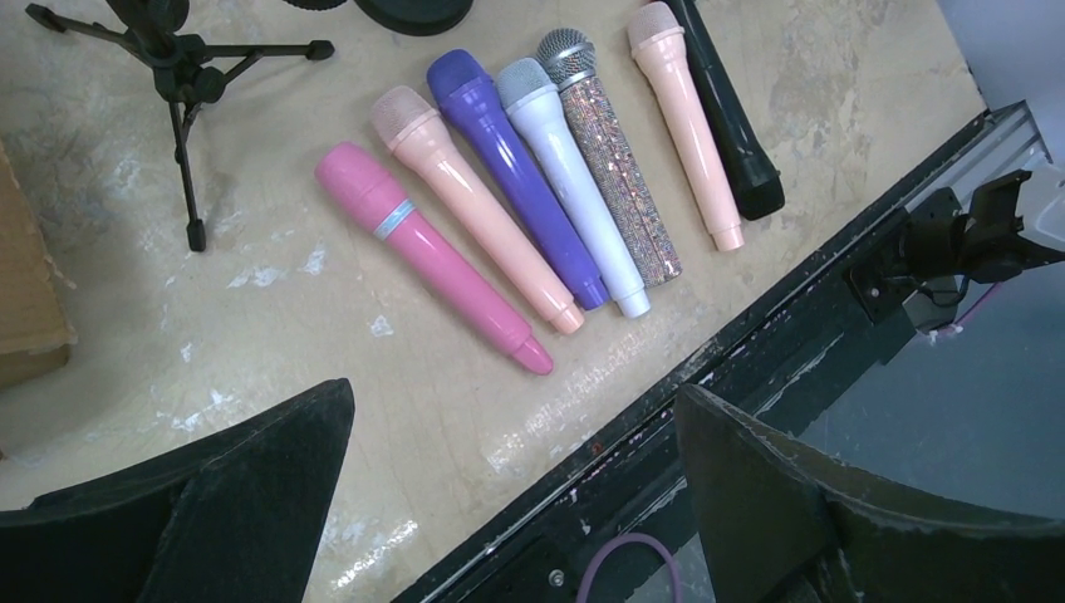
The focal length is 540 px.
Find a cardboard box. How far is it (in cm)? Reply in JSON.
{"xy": [34, 332], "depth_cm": 27.5}
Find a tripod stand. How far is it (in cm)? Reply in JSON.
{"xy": [190, 84], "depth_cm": 32.7}
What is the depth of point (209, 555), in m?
0.083
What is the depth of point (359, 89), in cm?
42.8
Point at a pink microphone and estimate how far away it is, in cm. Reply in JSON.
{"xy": [353, 176], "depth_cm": 38.1}
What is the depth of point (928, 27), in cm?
65.5
